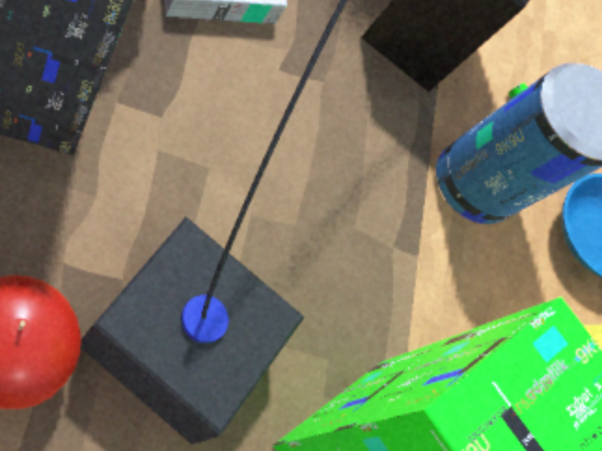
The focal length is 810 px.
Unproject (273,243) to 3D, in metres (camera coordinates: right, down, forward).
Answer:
(-0.020, 0.012, 0.551)

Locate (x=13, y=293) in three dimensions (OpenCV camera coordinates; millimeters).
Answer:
(-149, 36, 406)

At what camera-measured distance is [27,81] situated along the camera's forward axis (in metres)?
0.434

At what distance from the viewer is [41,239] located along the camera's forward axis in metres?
0.485

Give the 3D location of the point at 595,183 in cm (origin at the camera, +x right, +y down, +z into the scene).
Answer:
(21.2, -3.2, 65.7)

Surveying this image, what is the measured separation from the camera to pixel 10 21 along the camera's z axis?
15.16 inches

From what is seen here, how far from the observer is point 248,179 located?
56.0 cm

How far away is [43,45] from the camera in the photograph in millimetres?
402

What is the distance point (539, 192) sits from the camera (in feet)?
1.868

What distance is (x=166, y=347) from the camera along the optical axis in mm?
438

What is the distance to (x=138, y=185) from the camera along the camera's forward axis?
525mm

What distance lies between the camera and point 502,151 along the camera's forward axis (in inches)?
21.90
